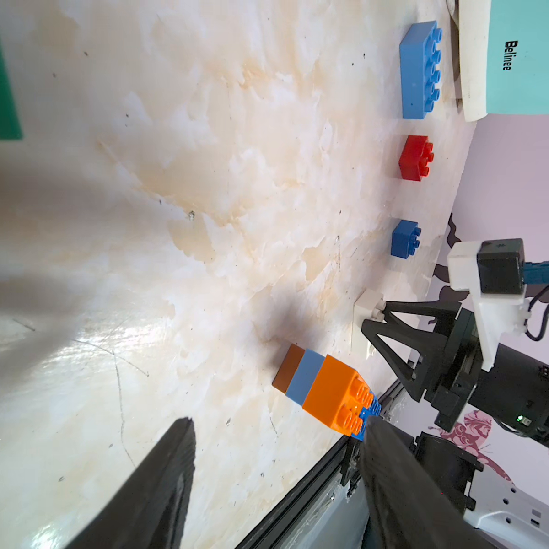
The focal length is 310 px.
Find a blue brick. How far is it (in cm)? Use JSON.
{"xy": [420, 54], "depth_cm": 24.2}
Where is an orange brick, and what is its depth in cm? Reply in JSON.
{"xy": [341, 393], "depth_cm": 16.2}
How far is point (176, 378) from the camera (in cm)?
14.0
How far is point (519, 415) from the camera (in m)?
0.236
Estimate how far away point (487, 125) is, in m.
0.667
